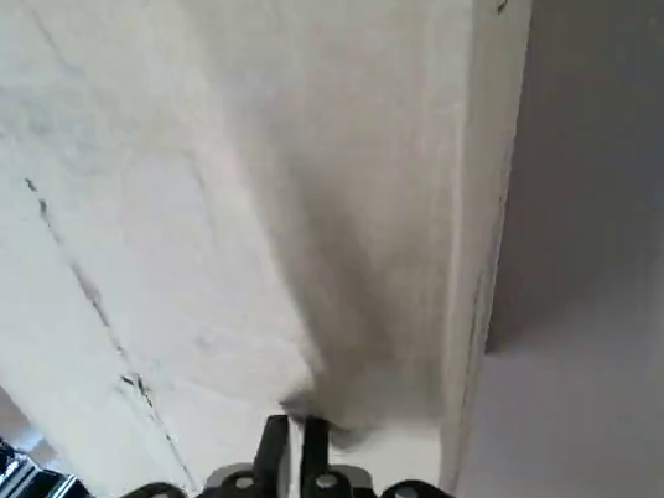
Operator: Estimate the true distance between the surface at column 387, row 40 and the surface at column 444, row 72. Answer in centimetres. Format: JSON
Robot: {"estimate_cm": 1.1}
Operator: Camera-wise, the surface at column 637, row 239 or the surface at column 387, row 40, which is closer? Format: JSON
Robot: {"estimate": "surface at column 387, row 40"}
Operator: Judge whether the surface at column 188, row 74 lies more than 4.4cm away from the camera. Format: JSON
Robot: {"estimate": true}
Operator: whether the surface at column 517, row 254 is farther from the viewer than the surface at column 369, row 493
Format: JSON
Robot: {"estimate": true}
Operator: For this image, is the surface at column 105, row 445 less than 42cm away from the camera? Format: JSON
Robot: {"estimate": true}
